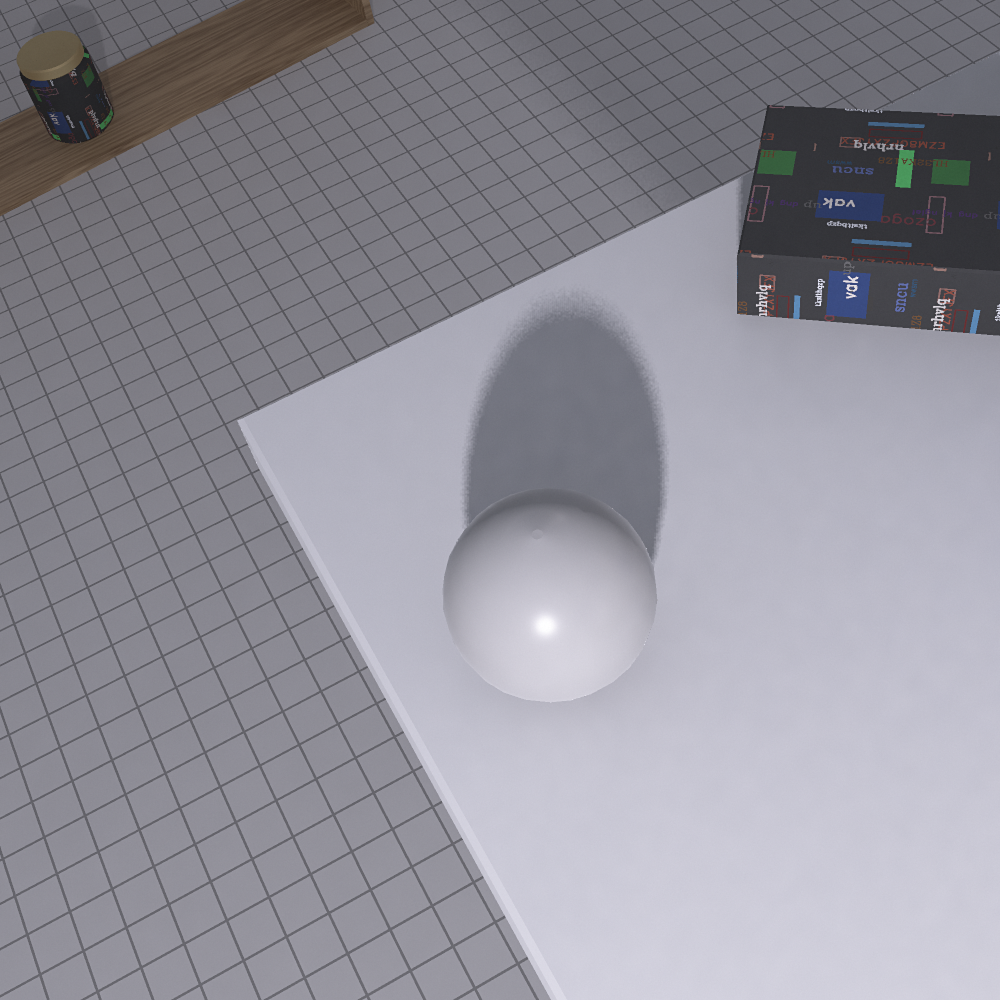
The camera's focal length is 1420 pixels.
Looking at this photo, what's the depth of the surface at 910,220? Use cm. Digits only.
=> 43.9
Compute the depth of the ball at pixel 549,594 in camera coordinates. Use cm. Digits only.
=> 34.9
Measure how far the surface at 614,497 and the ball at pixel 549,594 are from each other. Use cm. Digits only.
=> 8.5
